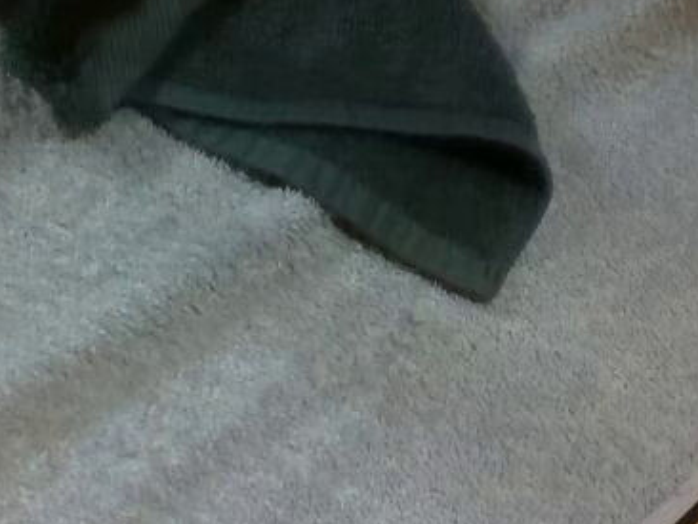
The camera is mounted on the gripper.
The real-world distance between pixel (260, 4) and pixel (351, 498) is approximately 16.0cm.
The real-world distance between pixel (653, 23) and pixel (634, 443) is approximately 15.1cm.
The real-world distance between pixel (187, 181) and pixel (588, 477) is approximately 14.9cm.
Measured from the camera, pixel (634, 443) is 35.1cm away.
